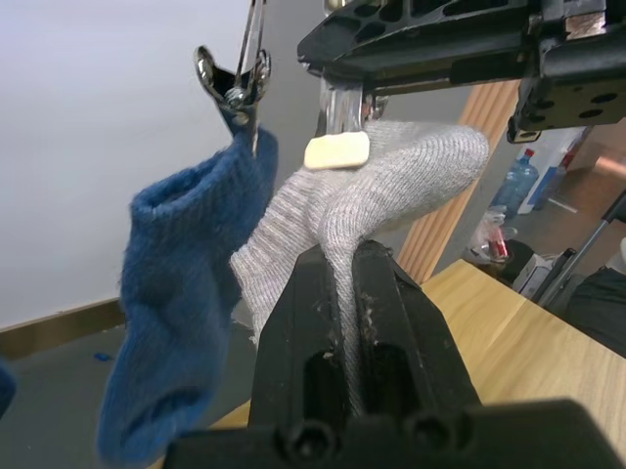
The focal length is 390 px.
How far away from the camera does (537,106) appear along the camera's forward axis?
0.114m

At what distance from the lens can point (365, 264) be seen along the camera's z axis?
82 millimetres

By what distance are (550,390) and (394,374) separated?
403 millimetres

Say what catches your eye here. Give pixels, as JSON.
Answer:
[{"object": "blue sock", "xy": [176, 294]}]

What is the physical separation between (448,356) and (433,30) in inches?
3.74

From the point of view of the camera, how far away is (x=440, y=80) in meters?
0.126

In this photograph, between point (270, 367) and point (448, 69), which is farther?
point (448, 69)

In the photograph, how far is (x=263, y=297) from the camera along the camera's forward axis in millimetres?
120

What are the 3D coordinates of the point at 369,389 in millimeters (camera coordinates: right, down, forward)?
(9, 27, 67)

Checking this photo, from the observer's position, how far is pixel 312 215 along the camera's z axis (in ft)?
0.353

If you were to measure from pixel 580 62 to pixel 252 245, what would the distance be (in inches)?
4.15

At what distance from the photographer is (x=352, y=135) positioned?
0.118 m

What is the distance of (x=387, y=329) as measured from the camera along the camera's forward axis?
64 mm

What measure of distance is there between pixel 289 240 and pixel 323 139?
0.112 feet

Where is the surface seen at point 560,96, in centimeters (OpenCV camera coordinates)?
(6.8, -3.9, 10.7)

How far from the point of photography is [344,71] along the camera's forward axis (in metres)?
0.129

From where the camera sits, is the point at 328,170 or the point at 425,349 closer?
the point at 425,349
